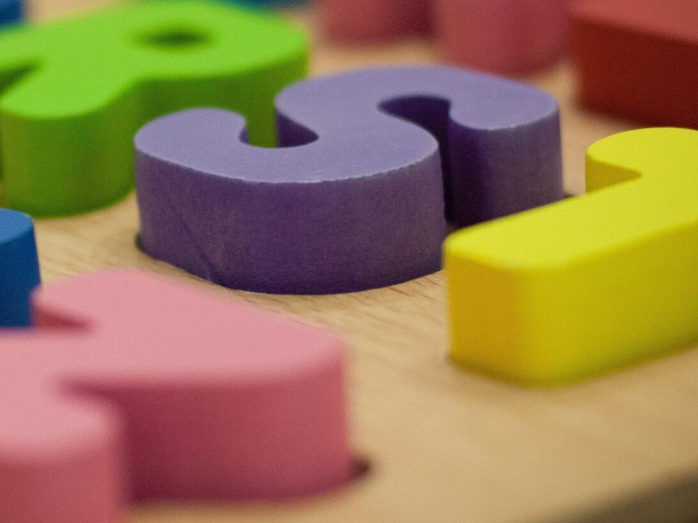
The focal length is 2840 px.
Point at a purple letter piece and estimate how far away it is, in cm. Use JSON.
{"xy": [345, 177], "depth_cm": 24.7}
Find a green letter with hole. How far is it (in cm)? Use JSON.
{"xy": [84, 93], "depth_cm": 27.5}
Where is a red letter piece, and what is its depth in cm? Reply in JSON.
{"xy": [72, 418], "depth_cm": 20.8}
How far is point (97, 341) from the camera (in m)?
0.220
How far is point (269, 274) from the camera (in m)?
0.251
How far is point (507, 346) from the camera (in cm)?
23.1
